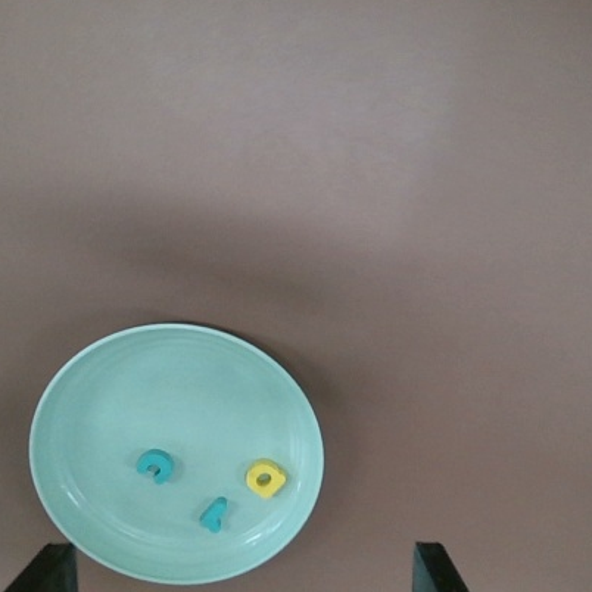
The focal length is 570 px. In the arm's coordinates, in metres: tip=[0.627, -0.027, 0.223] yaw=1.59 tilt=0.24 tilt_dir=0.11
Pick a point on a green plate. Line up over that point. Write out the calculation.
Green plate: at (192, 392)
Going straight down, the gripper lands at: (258, 319)
Gap right in the image ≈ -0.048 m
Gap up in the image ≈ -0.049 m
Image right, in the arm's axes = (cos(yaw), sin(yaw)) = (cos(1.59), sin(1.59)) = (-0.019, 1.000)
Image up, in the arm's axes = (-sin(yaw), cos(yaw)) = (-1.000, -0.019)
Move = gap right · image right + gap up · image up = -0.048 · (-0.019, 1.000) + (-0.049) · (-1.000, -0.019) = (0.050, -0.047) m
New position = tip + move = (0.627, -0.027) + (0.050, -0.047) = (0.677, -0.074) m
Distance to move = √(0.050² + (-0.047)²) = 0.069 m
Already lined up (within 0.02 m)? 0.069 ≥ 0.02, so no
